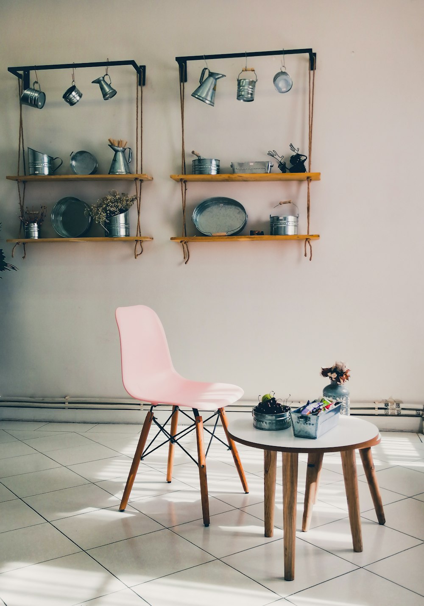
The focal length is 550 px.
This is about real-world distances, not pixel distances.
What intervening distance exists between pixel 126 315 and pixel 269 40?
220cm

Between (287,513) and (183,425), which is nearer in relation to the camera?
(287,513)

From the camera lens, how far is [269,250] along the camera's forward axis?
3.82m

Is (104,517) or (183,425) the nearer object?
(104,517)

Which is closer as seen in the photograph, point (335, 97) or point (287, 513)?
point (287, 513)

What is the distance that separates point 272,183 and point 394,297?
113cm

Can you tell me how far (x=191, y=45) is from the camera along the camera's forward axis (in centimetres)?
382

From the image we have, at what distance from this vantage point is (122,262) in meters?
3.97

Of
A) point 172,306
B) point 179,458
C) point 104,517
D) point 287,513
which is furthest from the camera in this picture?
point 172,306

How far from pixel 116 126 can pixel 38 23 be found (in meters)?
0.94

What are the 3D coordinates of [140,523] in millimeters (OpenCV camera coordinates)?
(-310, 960, 2414)

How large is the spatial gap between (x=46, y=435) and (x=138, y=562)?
1.90 meters

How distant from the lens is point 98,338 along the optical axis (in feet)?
13.2

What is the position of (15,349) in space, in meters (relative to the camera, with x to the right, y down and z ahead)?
(-1.47, 0.35, 4.14)

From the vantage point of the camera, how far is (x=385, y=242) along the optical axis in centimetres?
371

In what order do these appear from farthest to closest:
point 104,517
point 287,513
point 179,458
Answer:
point 179,458 > point 104,517 > point 287,513

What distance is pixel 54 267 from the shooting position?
13.3 ft

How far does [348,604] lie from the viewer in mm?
1794

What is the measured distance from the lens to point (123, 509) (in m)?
2.54

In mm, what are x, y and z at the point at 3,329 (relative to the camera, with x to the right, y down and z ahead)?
(-1565, 202, 4148)

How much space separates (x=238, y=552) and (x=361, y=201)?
8.03ft

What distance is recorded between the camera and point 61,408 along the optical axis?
4.07 m

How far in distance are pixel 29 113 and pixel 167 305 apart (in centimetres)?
173
